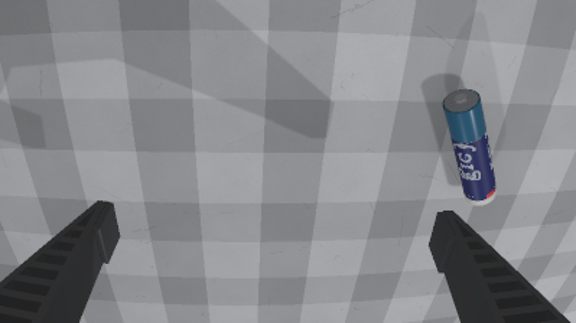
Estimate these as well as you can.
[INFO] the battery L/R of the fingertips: Right
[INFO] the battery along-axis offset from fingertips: 2.7 cm
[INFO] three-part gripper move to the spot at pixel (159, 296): 5.8 cm to the left, 8.1 cm down, 4.1 cm forward
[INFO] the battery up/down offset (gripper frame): 1.4 cm up
